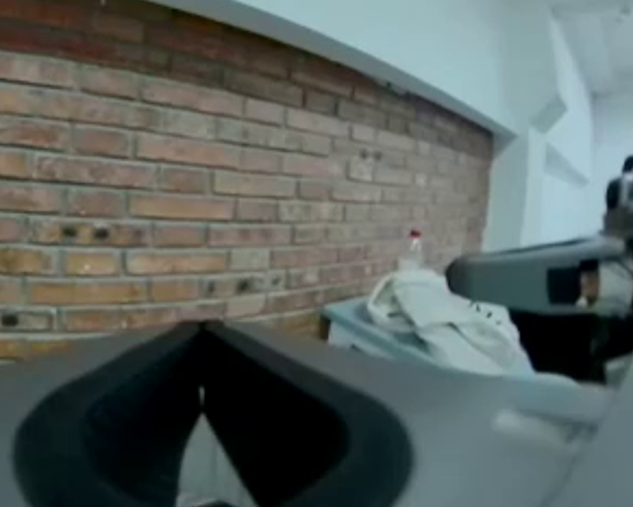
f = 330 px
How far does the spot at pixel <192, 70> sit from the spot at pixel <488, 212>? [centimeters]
171.8 cm

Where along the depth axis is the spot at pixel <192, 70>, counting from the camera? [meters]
0.560 m

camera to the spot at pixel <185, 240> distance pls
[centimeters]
65.3 cm

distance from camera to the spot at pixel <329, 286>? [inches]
39.8 in

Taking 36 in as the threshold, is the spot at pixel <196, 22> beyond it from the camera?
No

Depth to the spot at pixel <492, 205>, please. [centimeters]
179.4 cm

